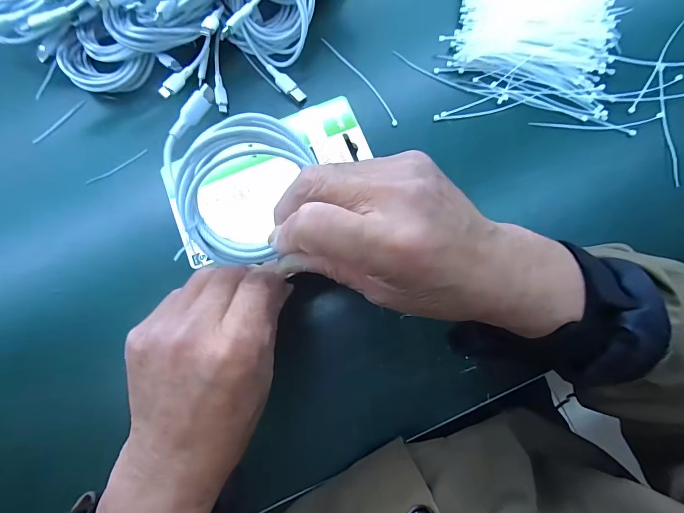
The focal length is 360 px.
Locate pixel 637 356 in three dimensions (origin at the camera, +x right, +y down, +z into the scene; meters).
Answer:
(0.165, 0.056, 0.209)

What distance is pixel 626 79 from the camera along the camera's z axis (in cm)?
34.6

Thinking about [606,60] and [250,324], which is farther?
[606,60]

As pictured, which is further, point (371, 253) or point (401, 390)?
point (401, 390)

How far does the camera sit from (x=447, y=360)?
0.306 metres

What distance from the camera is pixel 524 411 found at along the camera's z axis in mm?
322

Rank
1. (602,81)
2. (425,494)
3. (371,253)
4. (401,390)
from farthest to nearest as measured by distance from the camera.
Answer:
(602,81) > (401,390) > (425,494) > (371,253)

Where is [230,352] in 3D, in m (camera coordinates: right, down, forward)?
(-0.055, 0.047, 0.174)

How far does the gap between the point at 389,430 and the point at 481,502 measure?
0.295ft

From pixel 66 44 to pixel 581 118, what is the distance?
1.594 ft

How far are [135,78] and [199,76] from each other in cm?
6.4

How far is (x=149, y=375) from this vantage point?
18.7 cm

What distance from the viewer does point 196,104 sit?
22.0 centimetres

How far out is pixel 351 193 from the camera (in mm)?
170

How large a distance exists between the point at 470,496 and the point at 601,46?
0.390 m

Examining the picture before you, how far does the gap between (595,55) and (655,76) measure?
2.43 inches

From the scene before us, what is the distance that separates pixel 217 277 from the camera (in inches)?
8.27

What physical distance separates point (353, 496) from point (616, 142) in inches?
14.98

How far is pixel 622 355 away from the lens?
211 mm

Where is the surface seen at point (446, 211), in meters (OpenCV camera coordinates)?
(0.049, -0.021, 0.174)

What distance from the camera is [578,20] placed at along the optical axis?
344 millimetres

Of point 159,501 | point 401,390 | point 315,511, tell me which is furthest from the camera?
point 401,390

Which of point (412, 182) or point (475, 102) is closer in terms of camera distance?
point (412, 182)
